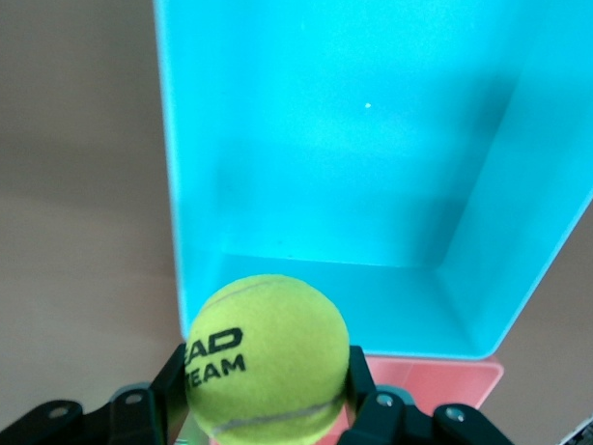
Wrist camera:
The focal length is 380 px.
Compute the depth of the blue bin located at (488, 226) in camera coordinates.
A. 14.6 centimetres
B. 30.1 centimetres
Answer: B.
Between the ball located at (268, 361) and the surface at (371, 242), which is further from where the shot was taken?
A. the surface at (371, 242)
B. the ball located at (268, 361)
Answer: A.
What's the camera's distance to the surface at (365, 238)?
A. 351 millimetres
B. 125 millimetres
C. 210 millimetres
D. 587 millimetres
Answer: A.
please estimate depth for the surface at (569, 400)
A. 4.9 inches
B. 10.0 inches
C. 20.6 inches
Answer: C.
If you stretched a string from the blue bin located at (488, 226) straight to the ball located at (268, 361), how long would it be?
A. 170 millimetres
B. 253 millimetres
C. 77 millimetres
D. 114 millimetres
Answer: B.
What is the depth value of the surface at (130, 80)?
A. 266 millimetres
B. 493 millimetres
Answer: A.
